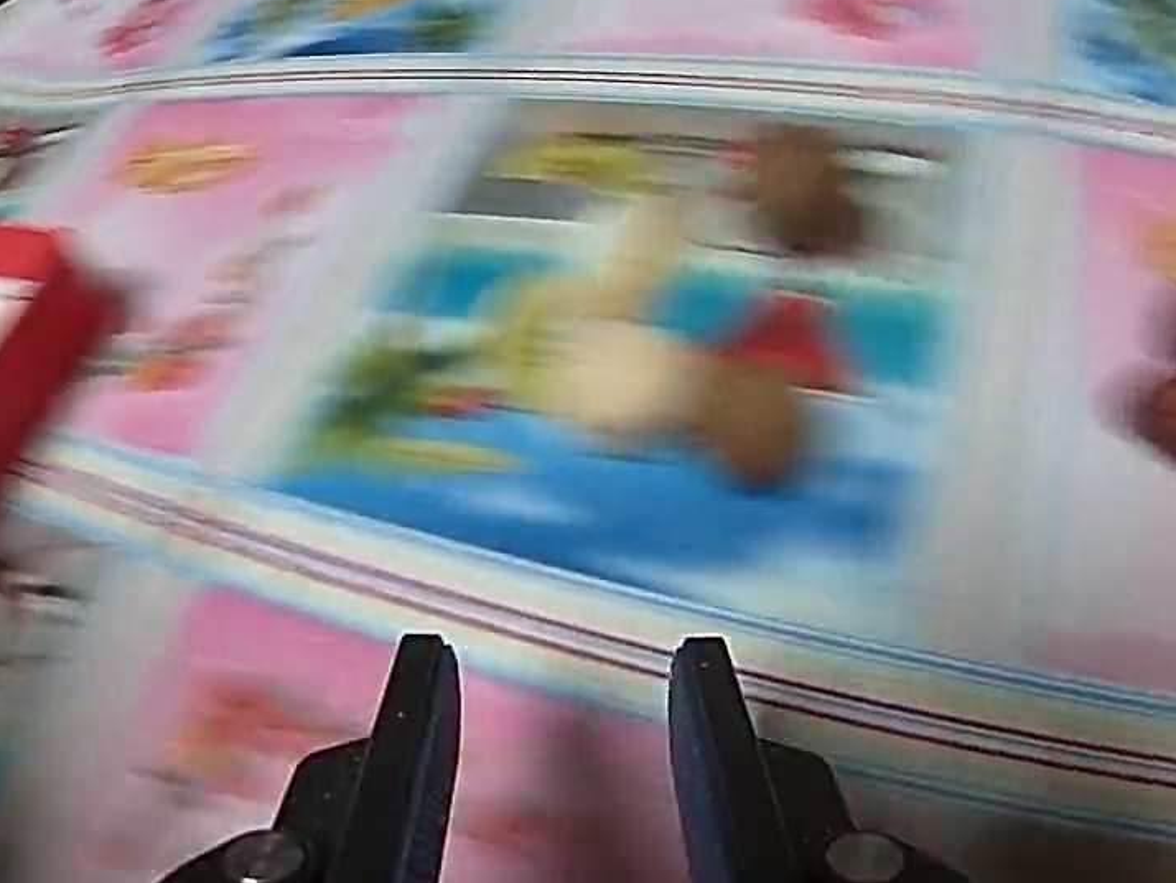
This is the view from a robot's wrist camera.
[request] The brown ball at pixel column 751, row 422 width?
[reply] It measures about 1.8 cm.
[request] i need the depth for the brown ball at pixel column 751, row 422
[reply] The brown ball at pixel column 751, row 422 sits about 15.5 cm away.
